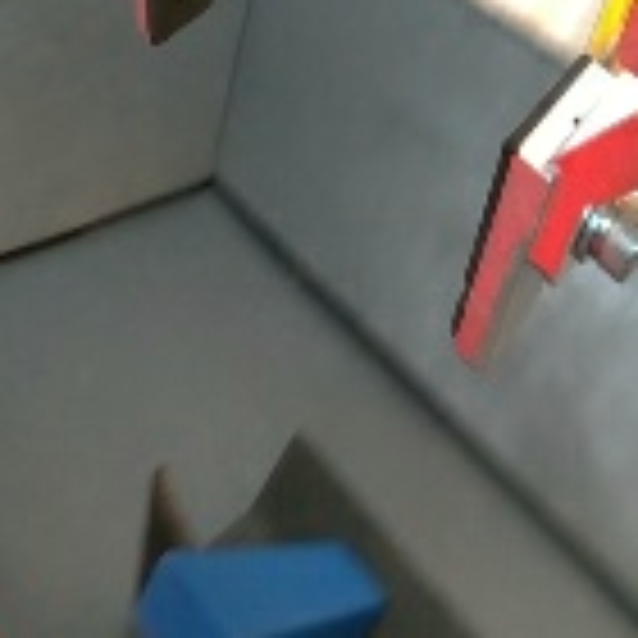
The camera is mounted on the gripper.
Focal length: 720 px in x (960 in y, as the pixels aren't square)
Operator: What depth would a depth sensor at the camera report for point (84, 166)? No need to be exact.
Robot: 48cm
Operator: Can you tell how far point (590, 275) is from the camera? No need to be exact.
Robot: 47cm
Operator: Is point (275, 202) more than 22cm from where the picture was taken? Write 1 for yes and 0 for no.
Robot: 1
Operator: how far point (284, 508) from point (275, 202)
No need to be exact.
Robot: 22cm
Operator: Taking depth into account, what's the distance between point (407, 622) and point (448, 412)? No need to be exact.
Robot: 15cm
